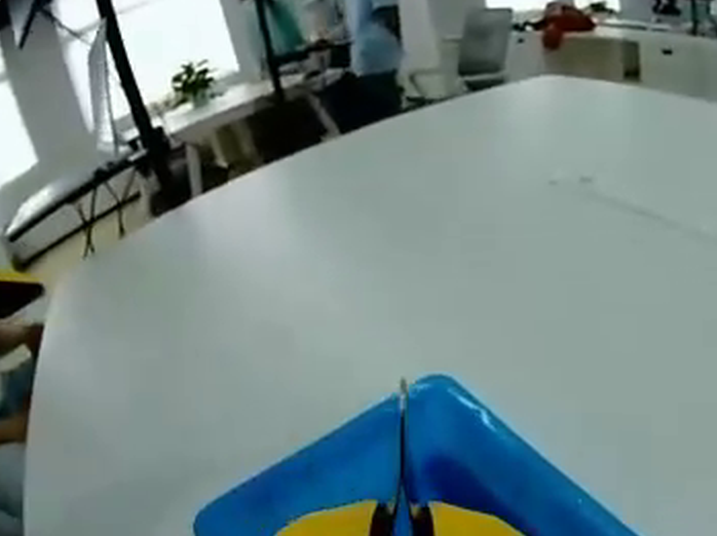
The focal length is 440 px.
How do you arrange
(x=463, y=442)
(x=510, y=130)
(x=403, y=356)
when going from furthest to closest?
(x=510, y=130) > (x=403, y=356) > (x=463, y=442)

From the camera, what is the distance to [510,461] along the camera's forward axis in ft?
0.462

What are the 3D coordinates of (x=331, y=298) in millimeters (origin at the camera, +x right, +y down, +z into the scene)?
(-21, 24, 340)

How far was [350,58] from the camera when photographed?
6.550 ft

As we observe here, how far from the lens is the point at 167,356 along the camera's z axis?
0.327m

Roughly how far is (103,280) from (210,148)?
8.756ft

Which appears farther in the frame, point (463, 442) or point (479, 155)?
point (479, 155)

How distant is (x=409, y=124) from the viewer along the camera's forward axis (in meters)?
0.738

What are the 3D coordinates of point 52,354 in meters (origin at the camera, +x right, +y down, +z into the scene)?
(-0.338, 0.088, 0.383)

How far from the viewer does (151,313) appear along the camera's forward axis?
39.4cm

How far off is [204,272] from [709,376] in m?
0.447

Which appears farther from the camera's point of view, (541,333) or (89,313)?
(89,313)

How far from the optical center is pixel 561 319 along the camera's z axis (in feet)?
0.843

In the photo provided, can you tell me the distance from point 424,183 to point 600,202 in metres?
0.200

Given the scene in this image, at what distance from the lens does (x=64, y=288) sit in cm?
53.2

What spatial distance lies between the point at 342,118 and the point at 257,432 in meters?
2.017

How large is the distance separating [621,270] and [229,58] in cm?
407.3

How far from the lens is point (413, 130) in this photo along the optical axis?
0.695 metres

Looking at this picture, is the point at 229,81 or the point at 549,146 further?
the point at 229,81

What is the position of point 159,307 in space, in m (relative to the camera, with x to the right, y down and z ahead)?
(-0.200, 0.037, 0.401)

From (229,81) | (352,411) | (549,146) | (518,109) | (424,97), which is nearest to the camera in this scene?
(352,411)

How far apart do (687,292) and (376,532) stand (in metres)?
0.281

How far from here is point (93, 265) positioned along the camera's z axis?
0.564m
